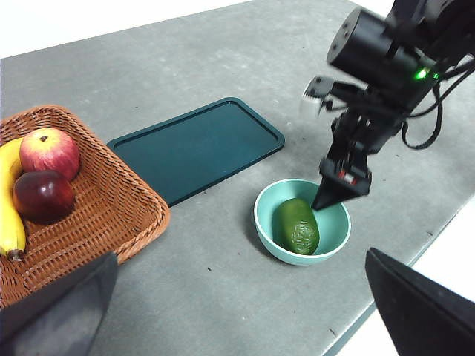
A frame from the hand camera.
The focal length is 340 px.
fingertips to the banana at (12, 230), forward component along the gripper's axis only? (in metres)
0.231 metres
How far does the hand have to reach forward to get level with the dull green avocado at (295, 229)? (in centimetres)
26.7 centimetres
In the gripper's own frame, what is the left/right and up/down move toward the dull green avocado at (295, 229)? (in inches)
Right 2.6 inches; down 5.4 inches
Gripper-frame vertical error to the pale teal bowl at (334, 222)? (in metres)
Down 0.140 metres
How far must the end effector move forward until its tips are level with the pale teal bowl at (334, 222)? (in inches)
11.5 inches
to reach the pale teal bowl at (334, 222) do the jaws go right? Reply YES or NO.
YES
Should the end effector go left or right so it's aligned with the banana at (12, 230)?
Left
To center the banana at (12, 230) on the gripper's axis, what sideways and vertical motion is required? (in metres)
Left 0.261 metres; down 0.117 metres
